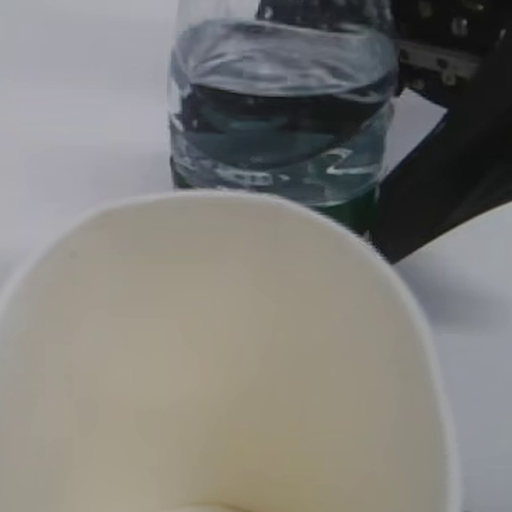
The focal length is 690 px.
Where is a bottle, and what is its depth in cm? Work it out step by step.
Pixel: (284, 63)
Endpoints: (170, 72), (391, 105)
Size in the image = √((391 − 170)² + (105 − 72)²) = 223 px
Real size ≈ 6.0 cm
Distance = focal length × real size / size in the image = 690 × 6.0 / 223 = 18.6 cm
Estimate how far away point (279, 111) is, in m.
0.175
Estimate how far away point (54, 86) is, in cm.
44.1
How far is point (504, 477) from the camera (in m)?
0.206
